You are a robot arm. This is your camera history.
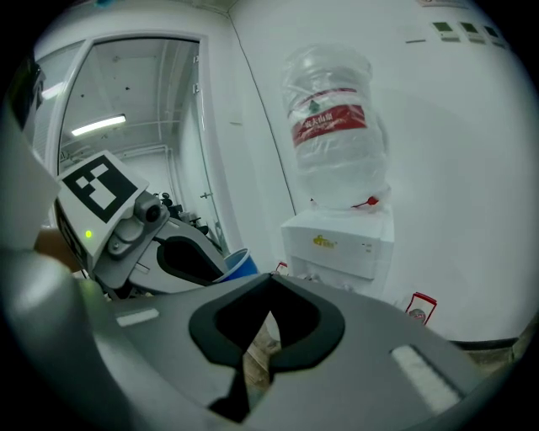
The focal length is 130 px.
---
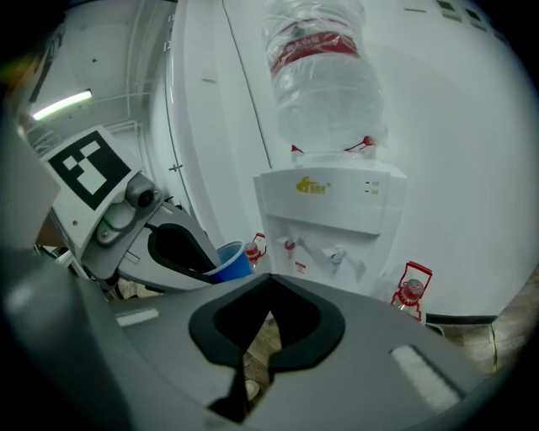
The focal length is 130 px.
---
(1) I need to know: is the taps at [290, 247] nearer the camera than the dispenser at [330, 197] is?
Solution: no
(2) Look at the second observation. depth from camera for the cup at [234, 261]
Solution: 13.0 cm
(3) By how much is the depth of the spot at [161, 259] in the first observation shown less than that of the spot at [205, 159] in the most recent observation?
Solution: 51.3 cm
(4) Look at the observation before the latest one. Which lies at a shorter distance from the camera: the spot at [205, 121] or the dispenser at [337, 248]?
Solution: the dispenser at [337, 248]
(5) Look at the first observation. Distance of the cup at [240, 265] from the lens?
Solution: 13.1 cm
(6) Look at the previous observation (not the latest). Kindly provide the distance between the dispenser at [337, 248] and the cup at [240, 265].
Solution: 22.8 cm
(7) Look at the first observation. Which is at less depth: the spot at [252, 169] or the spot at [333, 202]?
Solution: the spot at [333, 202]
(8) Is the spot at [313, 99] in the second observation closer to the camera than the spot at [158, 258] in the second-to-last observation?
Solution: no
